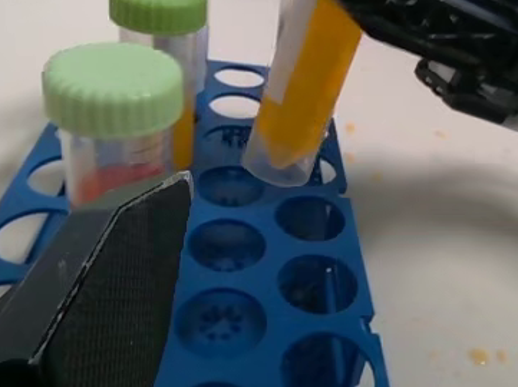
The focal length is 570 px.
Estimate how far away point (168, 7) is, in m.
0.20
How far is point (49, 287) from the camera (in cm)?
6.4
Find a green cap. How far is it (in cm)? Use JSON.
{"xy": [109, 91], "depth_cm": 13.8}
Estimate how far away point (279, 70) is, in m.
0.22
